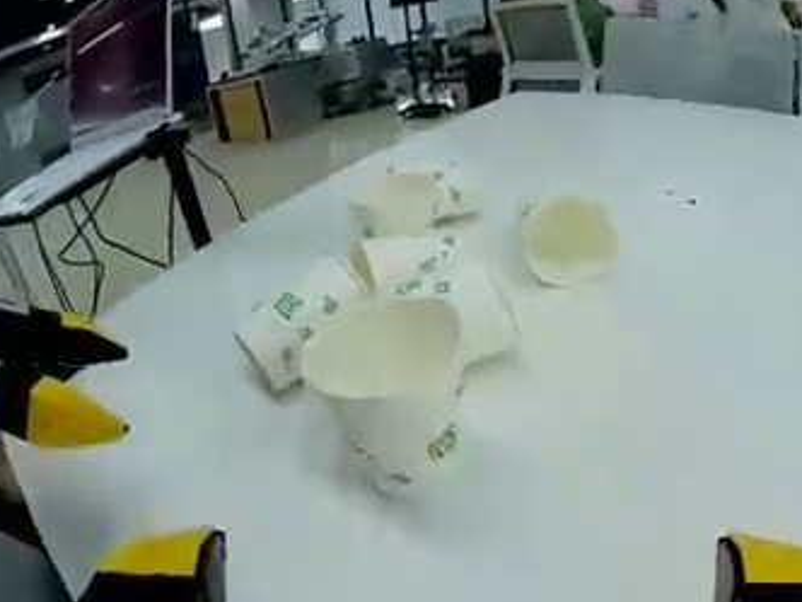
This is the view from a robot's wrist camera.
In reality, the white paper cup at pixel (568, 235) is 3.0 inches wide.
